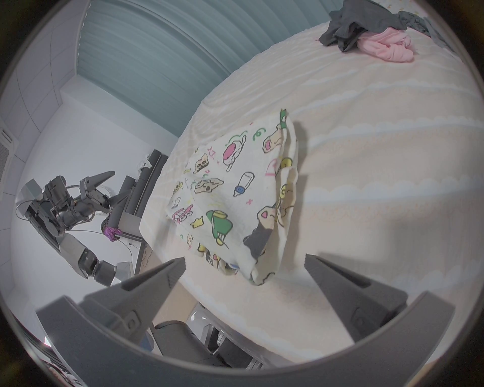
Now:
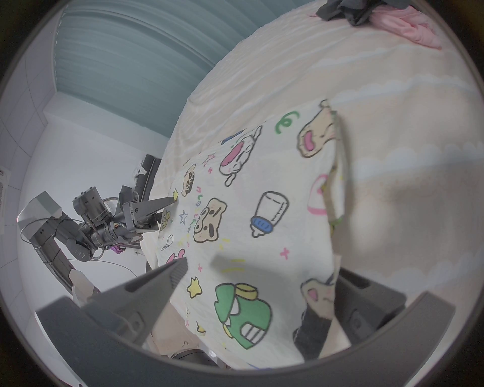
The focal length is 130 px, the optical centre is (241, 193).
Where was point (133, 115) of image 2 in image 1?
[147, 109]
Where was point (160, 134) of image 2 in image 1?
[169, 132]
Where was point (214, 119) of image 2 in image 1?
[227, 119]
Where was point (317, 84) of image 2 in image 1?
[300, 97]
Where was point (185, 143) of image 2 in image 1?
[199, 137]
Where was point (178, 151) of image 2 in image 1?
[191, 143]
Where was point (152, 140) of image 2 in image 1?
[161, 136]
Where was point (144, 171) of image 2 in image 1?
[150, 165]
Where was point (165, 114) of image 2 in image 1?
[178, 114]
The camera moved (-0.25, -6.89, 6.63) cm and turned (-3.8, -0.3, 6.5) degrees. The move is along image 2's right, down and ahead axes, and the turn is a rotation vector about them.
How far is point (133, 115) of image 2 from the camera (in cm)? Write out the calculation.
Match in image 1: (147, 109)
Lens distortion: too large to triangulate
Depth by eye ≈ 150.5 cm
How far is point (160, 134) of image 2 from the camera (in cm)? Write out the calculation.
Match in image 1: (169, 132)
Lens distortion: too large to triangulate
Depth by eye ≈ 201.9 cm
